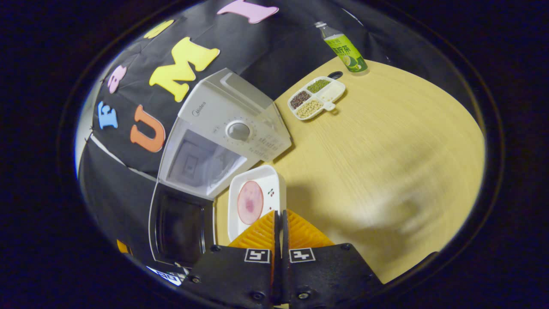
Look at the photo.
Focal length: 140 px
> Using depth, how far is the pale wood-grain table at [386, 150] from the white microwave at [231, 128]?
about 26.7cm
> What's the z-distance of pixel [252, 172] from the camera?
about 21.2cm
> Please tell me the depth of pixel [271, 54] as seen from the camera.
about 43.5cm
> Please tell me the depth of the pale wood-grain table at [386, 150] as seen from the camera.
about 16.2cm
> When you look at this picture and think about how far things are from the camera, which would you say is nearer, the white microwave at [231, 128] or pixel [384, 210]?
pixel [384, 210]
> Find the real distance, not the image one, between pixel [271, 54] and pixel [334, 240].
about 72.2cm
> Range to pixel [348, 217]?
about 16.2cm
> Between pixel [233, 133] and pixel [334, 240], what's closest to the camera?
pixel [334, 240]
